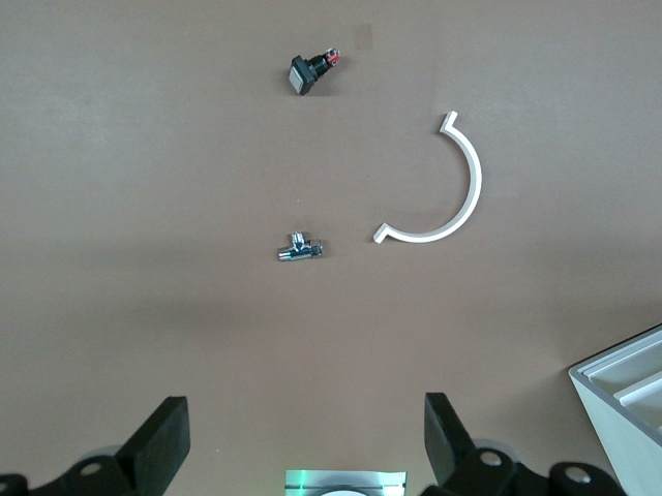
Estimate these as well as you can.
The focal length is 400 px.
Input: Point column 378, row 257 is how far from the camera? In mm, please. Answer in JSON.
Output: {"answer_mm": 562}
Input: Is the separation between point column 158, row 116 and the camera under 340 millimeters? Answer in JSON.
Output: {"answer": false}
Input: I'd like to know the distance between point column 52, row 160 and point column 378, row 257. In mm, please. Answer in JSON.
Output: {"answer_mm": 455}
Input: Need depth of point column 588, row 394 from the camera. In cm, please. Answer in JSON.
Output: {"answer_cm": 56.5}
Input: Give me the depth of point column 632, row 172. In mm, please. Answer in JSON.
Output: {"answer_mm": 543}
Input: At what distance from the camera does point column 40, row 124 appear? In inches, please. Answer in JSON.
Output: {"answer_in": 20.3}
